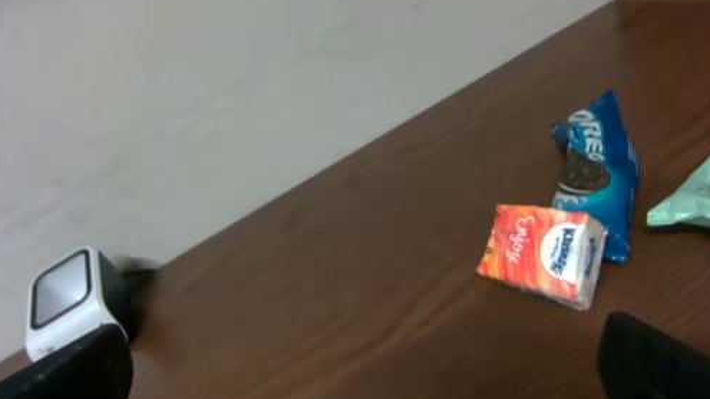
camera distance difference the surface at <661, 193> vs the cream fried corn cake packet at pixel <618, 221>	No cream fried corn cake packet in view.
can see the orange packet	Yes.
